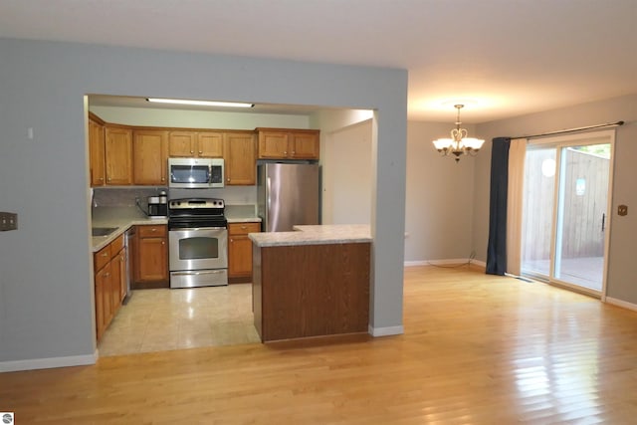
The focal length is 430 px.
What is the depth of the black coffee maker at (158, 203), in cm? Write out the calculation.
Endpoints: (160, 190), (160, 216)
Physical span ≈ 35.3 cm
Apparent span = 216 - 190 = 26 px
Distance from the camera = focal length · physical span / apparent span = 430 · 35.3 / 26 = 583.8 cm
